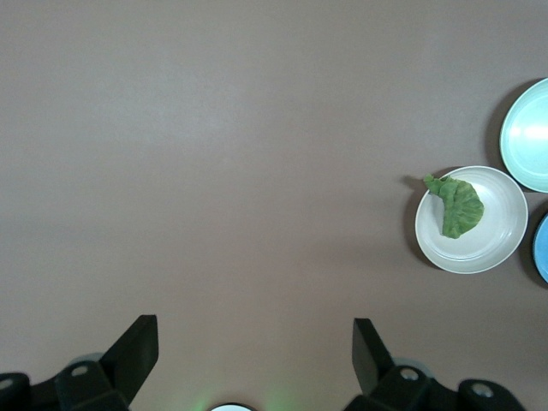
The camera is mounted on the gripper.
(1) So how far away from us is the spot at pixel column 524, row 320 in this picture? Tell me briefly.
Solution: Around 645 millimetres.
(2) How far does the camera sit from the spot at pixel column 422, row 181? Tell me briefly.
Solution: Roughly 605 millimetres.
(3) camera to the spot at pixel column 521, row 273 distance pls
Tell me briefly.
Solution: Its depth is about 629 millimetres.
(4) distance camera the spot at pixel column 181, row 221
Tell me briefly.
Solution: Around 635 millimetres.
